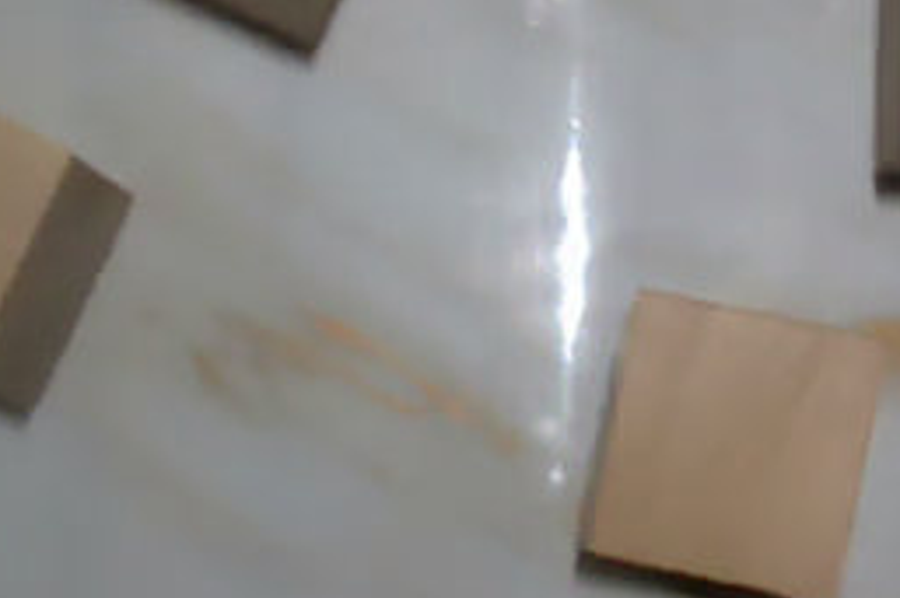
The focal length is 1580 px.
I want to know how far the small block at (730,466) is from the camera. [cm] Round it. 29
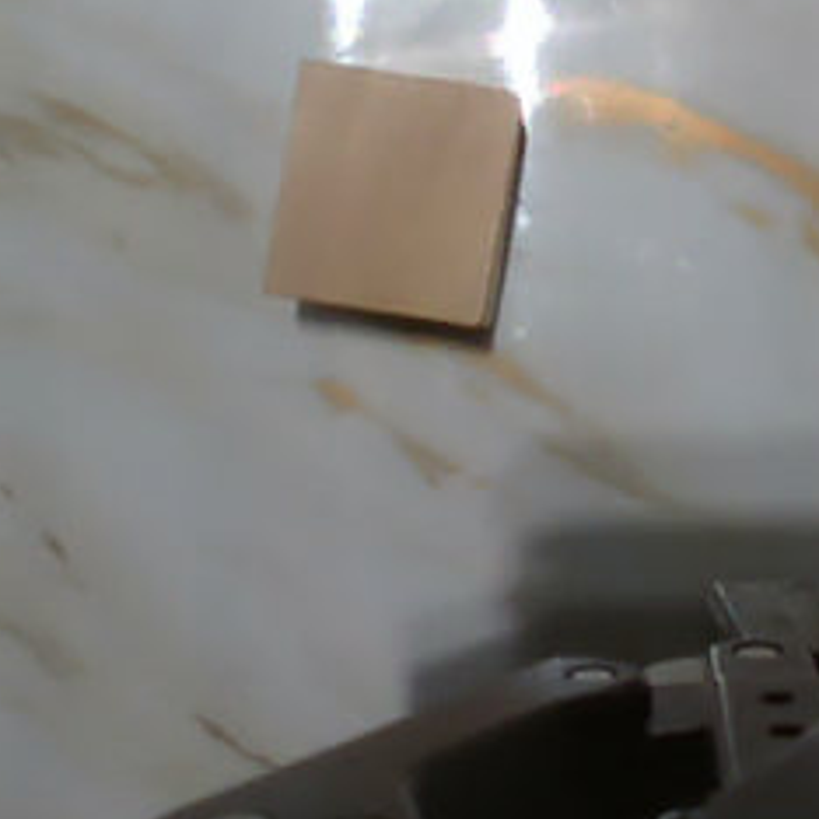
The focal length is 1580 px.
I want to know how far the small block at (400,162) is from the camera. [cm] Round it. 33
